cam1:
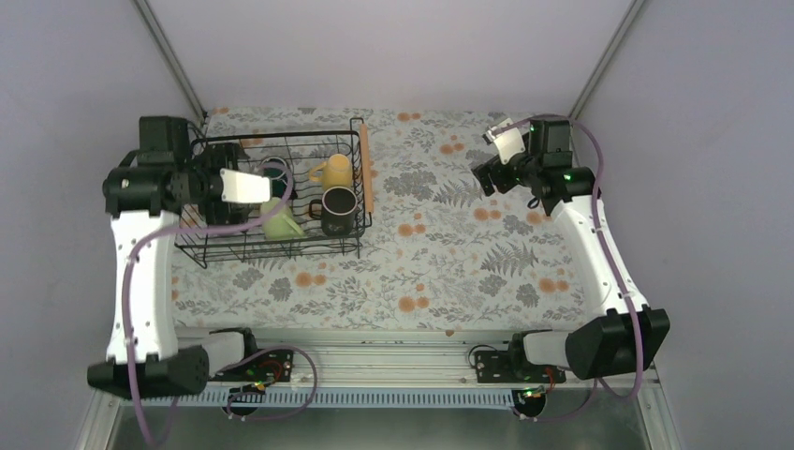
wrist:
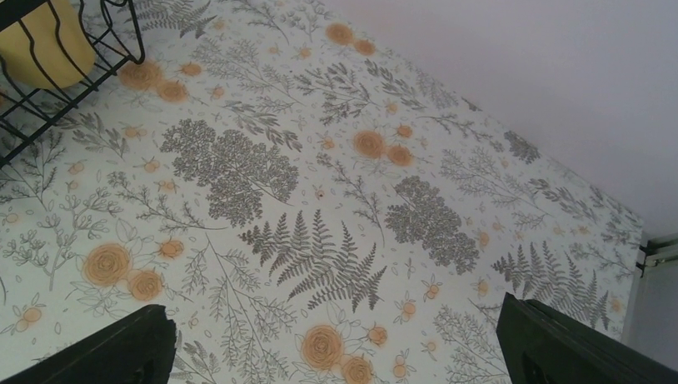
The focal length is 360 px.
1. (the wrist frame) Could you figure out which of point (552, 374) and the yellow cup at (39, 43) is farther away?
The yellow cup at (39, 43)
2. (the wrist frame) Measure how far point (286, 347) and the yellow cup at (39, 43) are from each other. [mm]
344 mm
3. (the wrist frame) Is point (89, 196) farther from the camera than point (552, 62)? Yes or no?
No
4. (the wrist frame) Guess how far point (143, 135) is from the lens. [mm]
384 mm
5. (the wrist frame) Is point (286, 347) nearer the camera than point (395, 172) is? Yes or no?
Yes
